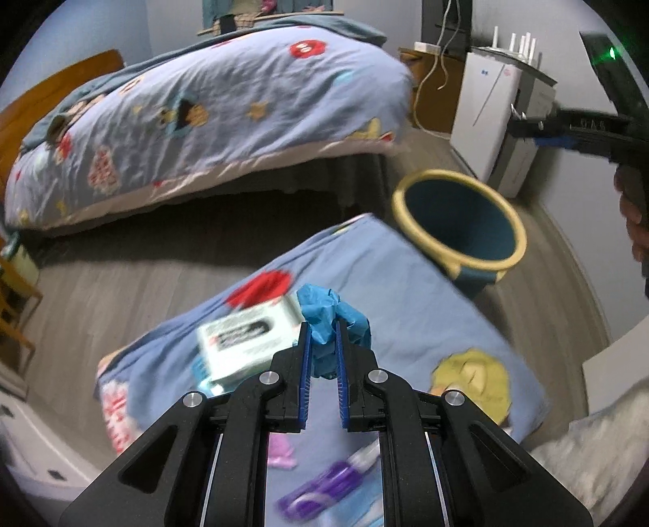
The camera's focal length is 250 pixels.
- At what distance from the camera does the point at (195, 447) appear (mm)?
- 45 mm.
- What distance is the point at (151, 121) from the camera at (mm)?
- 421 mm.
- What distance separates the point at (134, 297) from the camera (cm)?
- 58 cm.
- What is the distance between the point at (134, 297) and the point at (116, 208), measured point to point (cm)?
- 29 cm.
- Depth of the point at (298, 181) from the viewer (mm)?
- 562 mm.
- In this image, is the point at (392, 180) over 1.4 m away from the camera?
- No.
